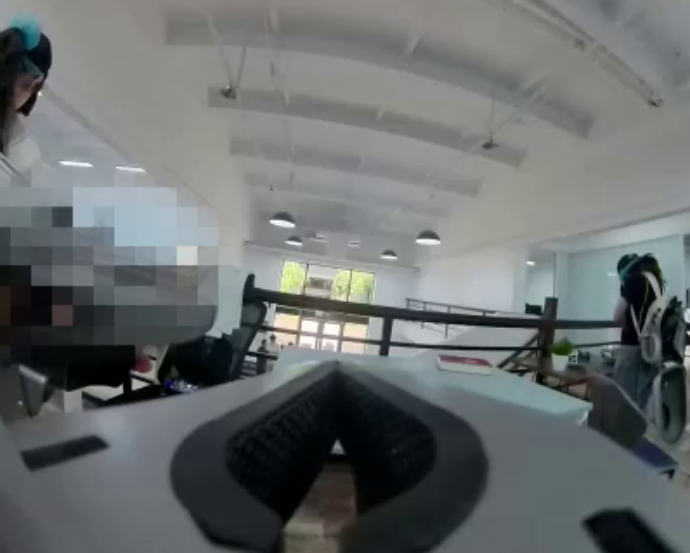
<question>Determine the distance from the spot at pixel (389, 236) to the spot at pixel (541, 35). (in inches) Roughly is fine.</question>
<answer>231 in</answer>
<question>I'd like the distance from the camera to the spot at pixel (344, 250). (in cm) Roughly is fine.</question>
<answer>710 cm</answer>
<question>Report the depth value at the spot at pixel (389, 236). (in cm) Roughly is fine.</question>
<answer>727 cm</answer>
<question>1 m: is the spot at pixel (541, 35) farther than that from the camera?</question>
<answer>Yes</answer>
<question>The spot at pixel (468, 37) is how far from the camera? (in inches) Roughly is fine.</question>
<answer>77 in</answer>
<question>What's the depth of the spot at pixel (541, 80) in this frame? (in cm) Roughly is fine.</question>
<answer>223 cm</answer>
